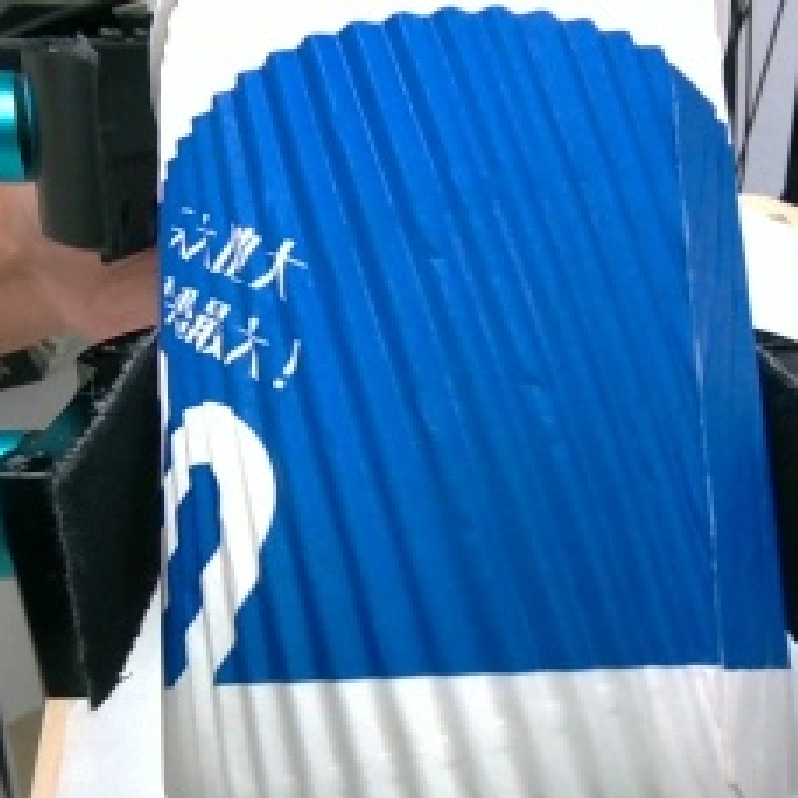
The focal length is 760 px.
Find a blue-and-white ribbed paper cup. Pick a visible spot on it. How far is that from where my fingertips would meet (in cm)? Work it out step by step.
Where the fingertips would meet: at (438, 463), depth ≈ 11.2 cm
Blue-and-white ribbed paper cup: at (474, 617), depth ≈ 6.8 cm
Forward = object depth - fingertip depth = 6.8 - 11.2 = -4.4 cm
Right of the fingertips ≈ 0.0 cm
Down from the fingertips ≈ 1.1 cm
Straight-line distance = √(forward² + right² + down²) = √((-4.4)² + 0.0² + 1.1²) = 4.5 cm
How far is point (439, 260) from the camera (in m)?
0.072
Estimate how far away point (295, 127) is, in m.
0.076
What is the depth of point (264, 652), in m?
0.071
